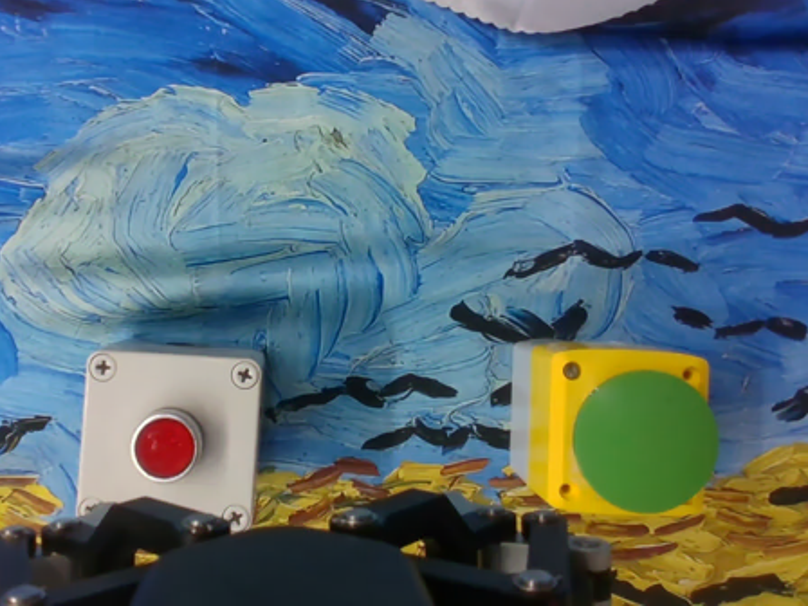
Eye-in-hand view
required jaw opening for the green button at pixel 646,426	5.9 cm
the green button at pixel 646,426 depth estimate	34.1 cm
